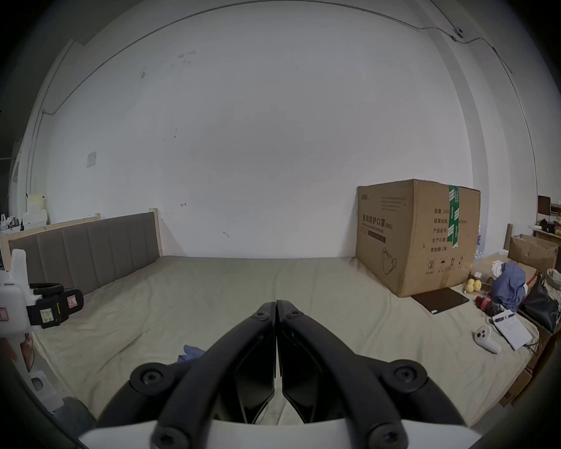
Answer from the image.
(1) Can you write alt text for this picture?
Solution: A wide-angle view past a black gripper shows a bed with a grey padded headboard, a big carton and some clutter against a white wall.
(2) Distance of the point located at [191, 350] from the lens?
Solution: 36.7 cm
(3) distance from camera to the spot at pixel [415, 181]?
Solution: 54.8 cm
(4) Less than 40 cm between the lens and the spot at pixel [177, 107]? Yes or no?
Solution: No
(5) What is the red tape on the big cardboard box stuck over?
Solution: The tape is green, not red; it runs over the box's top edge and down its side.
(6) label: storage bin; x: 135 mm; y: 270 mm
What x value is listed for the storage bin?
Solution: 135 mm
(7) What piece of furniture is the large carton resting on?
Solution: It's on the bed.
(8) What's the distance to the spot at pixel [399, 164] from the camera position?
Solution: 110.6 cm
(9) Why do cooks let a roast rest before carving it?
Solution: Resting helps the meat hold on to its juices, so less runs out when it is cut.
